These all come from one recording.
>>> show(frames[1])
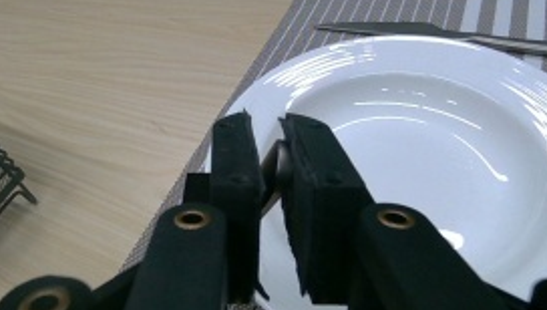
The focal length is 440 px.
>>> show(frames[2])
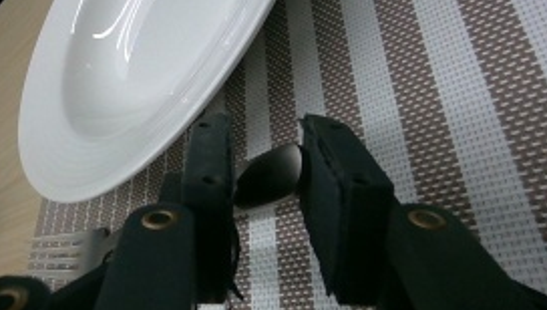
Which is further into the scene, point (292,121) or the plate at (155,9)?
The plate at (155,9)
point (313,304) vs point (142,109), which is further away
Point (142,109)
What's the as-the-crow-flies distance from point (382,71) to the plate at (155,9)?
Approximately 152 mm
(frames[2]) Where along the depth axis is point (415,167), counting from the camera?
Approximately 117 mm
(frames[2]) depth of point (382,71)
Approximately 132 mm
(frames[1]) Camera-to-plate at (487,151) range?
Approximately 271 mm
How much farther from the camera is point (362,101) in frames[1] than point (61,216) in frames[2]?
63 mm
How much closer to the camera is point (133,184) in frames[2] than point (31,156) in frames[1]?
138 mm
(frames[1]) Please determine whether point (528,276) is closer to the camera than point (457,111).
Yep
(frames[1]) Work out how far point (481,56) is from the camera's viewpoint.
Approximately 286 mm
